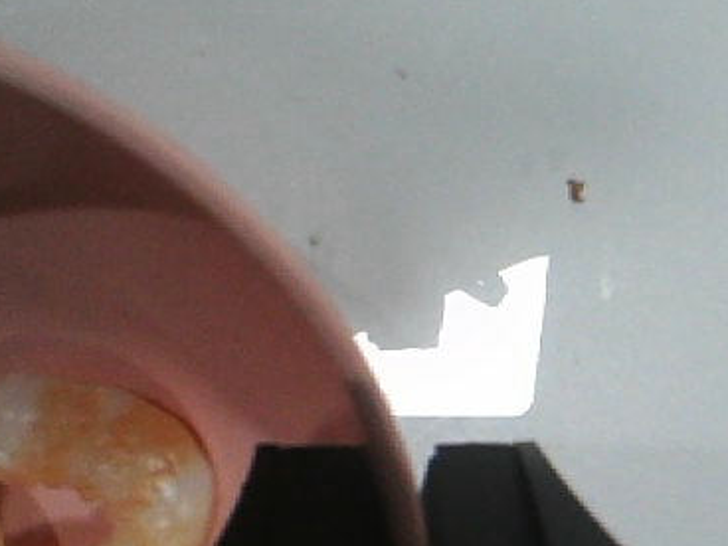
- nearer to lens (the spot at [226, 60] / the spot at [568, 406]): The spot at [226, 60].
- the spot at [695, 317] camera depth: 171 millimeters.
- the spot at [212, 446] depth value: 159 millimeters.
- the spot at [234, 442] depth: 158 millimeters.
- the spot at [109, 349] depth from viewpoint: 157 millimeters.
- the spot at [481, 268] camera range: 164 millimeters.
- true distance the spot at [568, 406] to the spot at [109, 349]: 80 millimeters.
